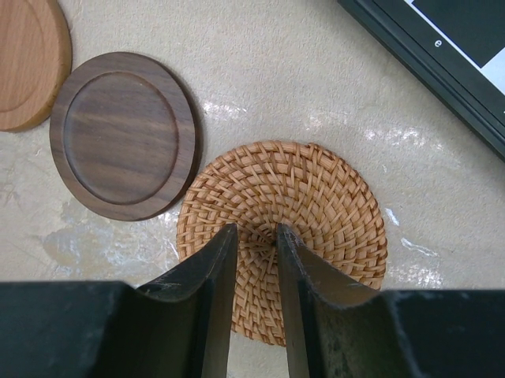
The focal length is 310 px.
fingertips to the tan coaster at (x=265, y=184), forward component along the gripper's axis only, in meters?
0.019 m

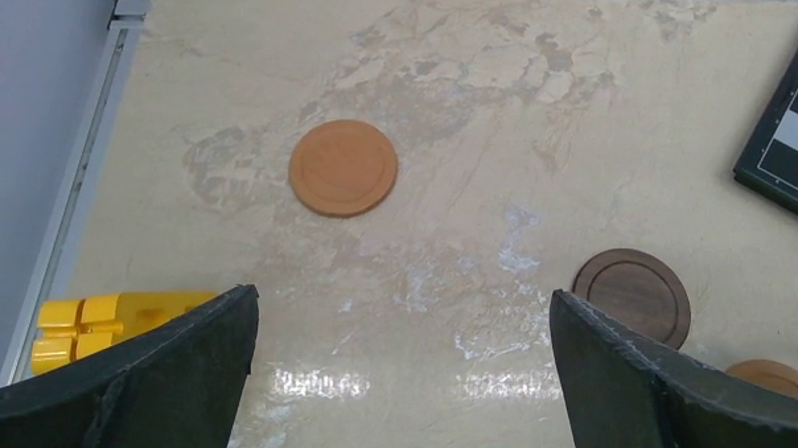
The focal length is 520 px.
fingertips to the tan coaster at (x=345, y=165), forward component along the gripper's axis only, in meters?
0.236 m

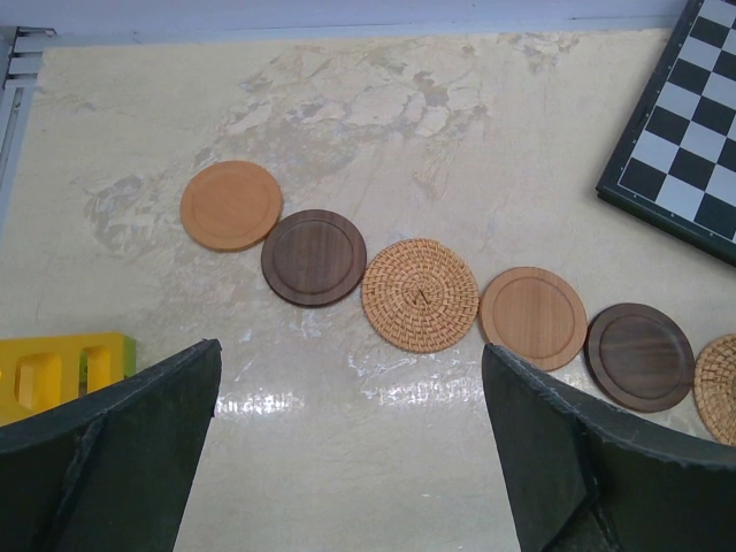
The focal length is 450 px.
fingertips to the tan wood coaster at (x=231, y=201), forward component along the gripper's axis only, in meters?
0.238 m

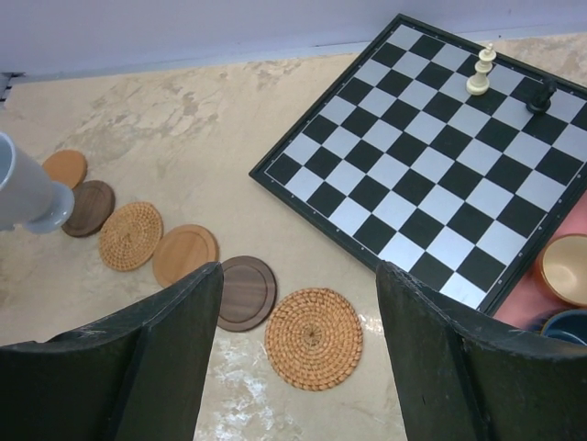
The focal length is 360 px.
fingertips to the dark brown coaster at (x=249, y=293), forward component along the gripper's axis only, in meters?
0.127 m

